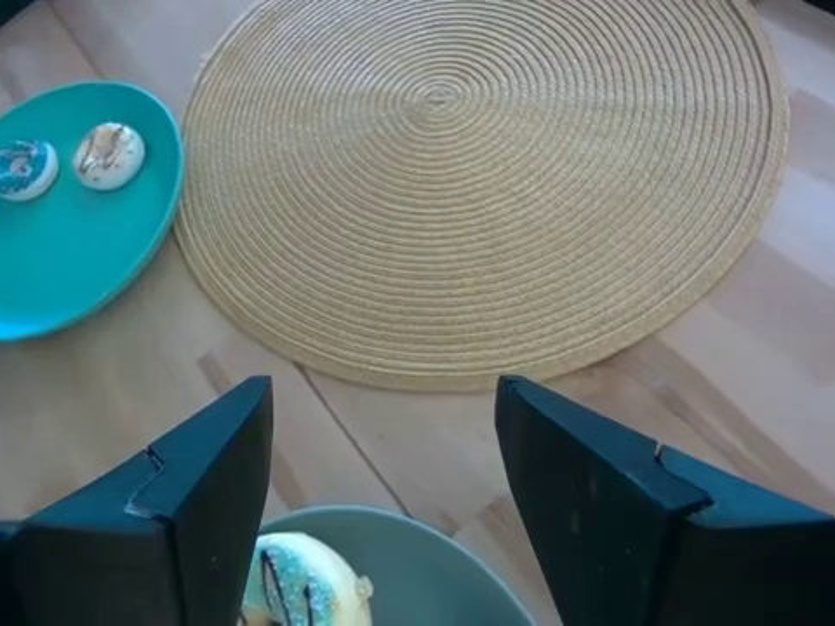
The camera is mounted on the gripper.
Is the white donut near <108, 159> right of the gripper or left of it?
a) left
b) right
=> a
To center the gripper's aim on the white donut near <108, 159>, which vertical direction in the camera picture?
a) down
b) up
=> b
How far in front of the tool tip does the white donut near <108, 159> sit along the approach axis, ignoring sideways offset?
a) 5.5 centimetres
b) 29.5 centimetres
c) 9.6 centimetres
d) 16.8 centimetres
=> b
